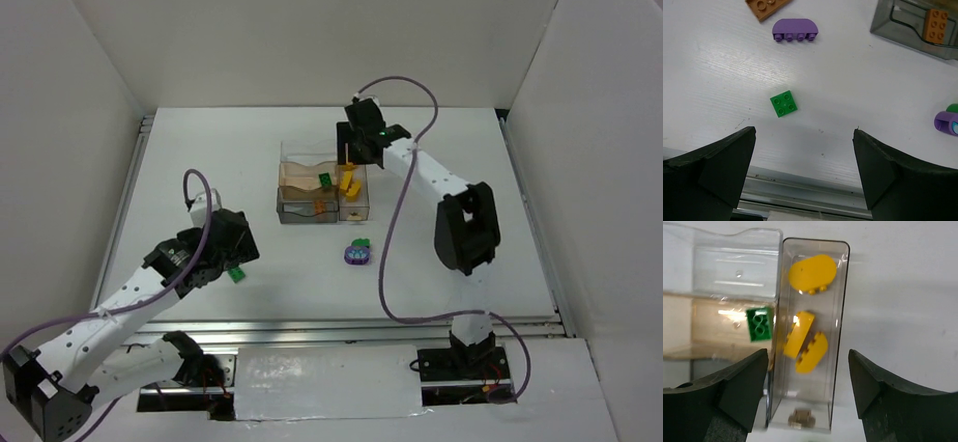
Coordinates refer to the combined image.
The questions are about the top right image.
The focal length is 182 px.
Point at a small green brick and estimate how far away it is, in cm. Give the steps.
Position in the image: (783, 104)
Endpoints: (779, 93), (788, 113)
Span in the image = sqrt((788 - 779)^2 + (113 - 93)^2) = 22 px
Real span: about 3.2 cm
Depth = focal length * real span / span in the image = 182 * 3.2 / 22 = 26.5 cm
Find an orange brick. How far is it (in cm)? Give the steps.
Position in the image: (935, 24)
Endpoints: (924, 24), (945, 28)
Span in the image = sqrt((945 - 924)^2 + (28 - 24)^2) = 21 px
Real span: about 3.3 cm
Depth = focal length * real span / span in the image = 182 * 3.3 / 21 = 28.6 cm
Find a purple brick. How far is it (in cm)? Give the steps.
Position in the image: (795, 31)
Endpoints: (772, 30), (817, 29)
Span in the image = sqrt((817 - 772)^2 + (30 - 29)^2) = 45 px
Real span: about 6.1 cm
Depth = focal length * real span / span in the image = 182 * 6.1 / 45 = 24.7 cm
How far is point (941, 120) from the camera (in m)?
0.316
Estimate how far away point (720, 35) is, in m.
0.259
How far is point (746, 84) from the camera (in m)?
0.272
